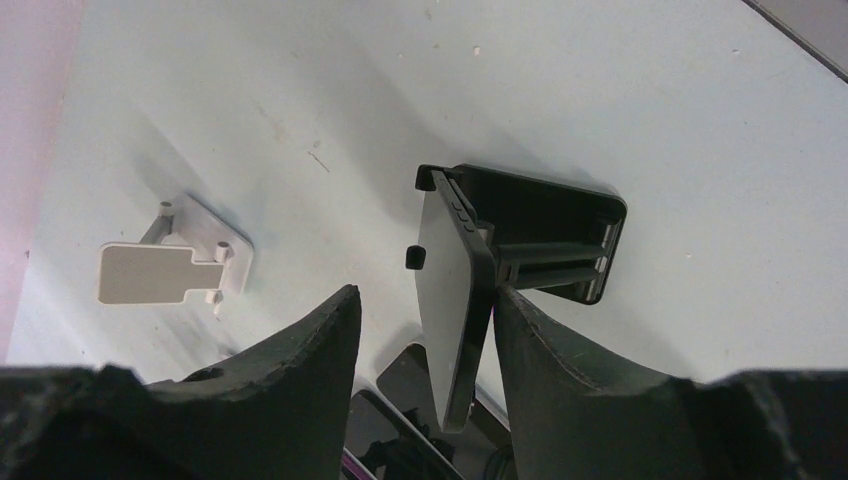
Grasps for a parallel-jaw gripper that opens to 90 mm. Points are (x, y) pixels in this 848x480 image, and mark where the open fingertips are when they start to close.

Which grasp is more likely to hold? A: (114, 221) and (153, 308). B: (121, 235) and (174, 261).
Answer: B

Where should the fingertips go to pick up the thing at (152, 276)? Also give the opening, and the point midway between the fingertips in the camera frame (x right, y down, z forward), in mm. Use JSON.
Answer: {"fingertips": [[130, 220], [137, 306]], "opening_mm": 81, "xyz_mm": [-252, 21, 366]}

